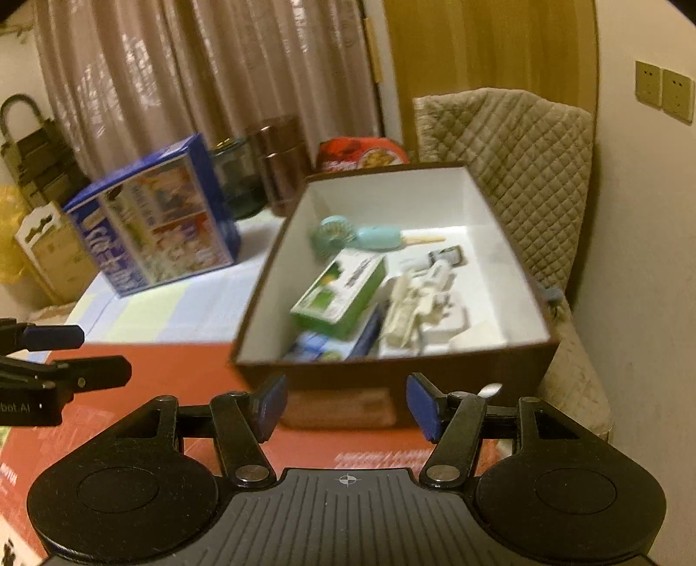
Depth ordering question: the point at x=400, y=428 in front of the brown box at x=391, y=379 relative to the camera? (Y/N)
N.
Please tell me the depth of the point at x=322, y=181 as seen from the camera. Use millimetres.
472 millimeters.
Given the point at x=163, y=258 and the point at x=494, y=288, return the one closer to the camera.
The point at x=494, y=288.
Can you see whether the point at x=85, y=179 or the point at x=175, y=163 is farther from the camera?
The point at x=85, y=179.
